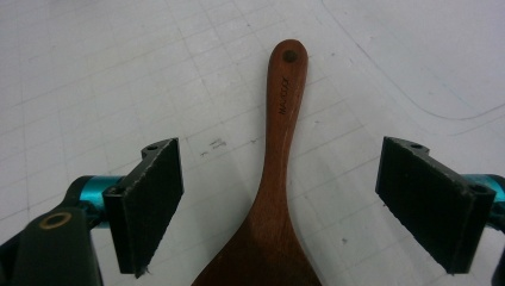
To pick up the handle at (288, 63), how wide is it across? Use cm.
1.6
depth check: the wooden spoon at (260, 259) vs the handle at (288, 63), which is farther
handle
